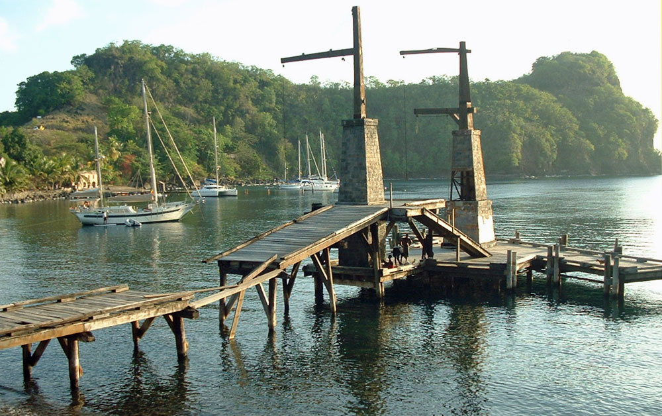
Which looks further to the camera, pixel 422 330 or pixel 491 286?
pixel 491 286

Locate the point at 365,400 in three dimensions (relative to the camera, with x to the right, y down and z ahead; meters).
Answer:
(1.15, 6.50, 22.69)

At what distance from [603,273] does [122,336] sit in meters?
24.6

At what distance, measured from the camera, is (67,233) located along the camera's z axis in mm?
75688

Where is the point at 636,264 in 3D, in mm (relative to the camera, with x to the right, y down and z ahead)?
(16501, 3057, 36281)

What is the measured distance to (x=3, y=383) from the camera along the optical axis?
24.5 metres

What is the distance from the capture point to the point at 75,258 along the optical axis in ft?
185

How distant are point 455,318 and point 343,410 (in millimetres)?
12086

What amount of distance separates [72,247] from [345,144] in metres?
36.8

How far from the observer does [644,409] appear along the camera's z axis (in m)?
21.7

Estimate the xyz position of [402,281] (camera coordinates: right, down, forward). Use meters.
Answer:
(4.33, 4.49, 40.84)

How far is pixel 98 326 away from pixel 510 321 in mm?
18940

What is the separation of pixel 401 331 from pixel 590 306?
11.0 meters

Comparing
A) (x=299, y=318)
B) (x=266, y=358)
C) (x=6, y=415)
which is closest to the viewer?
(x=6, y=415)

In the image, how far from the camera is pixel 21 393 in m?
23.5

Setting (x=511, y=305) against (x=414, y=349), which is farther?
(x=511, y=305)

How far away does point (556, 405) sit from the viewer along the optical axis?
2209cm

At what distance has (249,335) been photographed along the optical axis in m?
30.2

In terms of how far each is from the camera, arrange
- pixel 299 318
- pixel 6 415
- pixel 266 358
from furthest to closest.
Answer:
pixel 299 318
pixel 266 358
pixel 6 415

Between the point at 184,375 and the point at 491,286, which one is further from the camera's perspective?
the point at 491,286

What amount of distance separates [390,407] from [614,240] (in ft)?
148

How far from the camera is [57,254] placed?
59.4 meters

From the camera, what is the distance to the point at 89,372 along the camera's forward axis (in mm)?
25594
